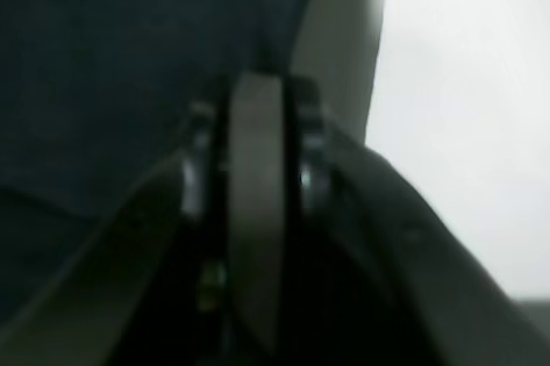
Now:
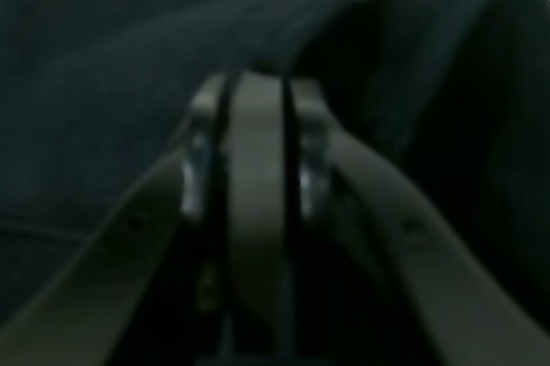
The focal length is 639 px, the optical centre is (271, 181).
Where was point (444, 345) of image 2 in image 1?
on the gripper
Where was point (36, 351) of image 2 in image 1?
on the gripper
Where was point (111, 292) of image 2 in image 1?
on the gripper
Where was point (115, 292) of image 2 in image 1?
on the gripper
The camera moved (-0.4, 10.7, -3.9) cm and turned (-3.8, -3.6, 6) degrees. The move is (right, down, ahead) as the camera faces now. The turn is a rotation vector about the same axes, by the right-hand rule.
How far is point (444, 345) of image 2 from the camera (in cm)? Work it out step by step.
In image 1: it moves with the camera, so can't triangulate
Depth by eye: about 6.5 cm
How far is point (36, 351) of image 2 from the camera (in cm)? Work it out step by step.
In image 1: it moves with the camera, so can't triangulate
Depth by eye: about 6.5 cm
